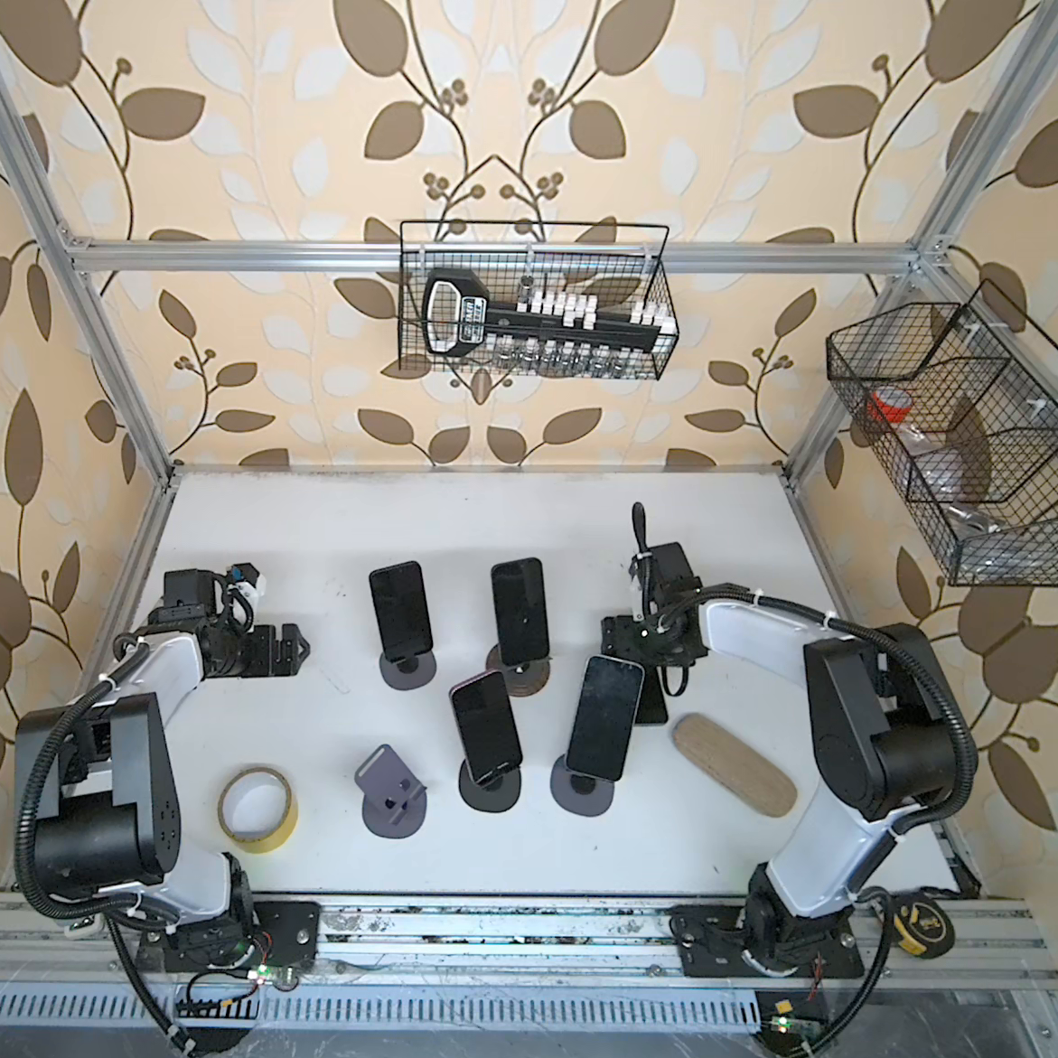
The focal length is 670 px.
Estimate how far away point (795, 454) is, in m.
1.221
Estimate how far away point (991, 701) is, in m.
0.833
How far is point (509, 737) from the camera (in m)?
0.808
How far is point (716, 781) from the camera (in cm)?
85.3
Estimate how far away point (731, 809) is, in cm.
85.0
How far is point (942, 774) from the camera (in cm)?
49.1
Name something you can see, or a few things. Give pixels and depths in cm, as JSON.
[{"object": "black smartphone", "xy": [607, 706], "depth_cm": 80.9}, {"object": "black smartphone", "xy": [518, 584], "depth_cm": 88.2}, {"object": "black smartphone", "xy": [486, 719], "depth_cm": 76.8}, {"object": "wooden base phone stand", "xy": [521, 679], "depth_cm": 96.4}, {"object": "black smartphone", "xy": [401, 589], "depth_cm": 87.5}, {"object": "clear bottle red cap", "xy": [936, 460], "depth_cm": 71.3}]
